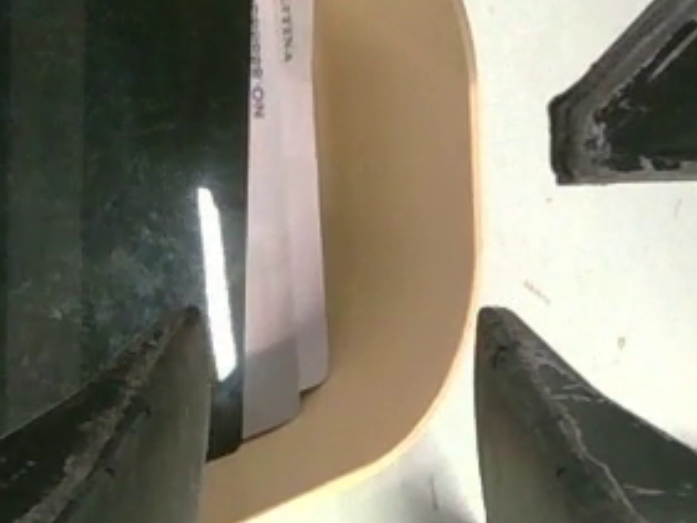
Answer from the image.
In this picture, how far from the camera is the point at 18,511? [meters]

About 0.080 meters

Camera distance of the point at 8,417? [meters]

About 0.156 meters

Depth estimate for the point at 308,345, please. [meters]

About 0.206 meters

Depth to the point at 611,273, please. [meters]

About 0.340 meters

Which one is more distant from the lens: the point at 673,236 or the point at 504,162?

The point at 673,236

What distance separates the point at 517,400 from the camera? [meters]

About 0.108 meters

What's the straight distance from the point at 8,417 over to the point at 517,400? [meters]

About 0.082 meters

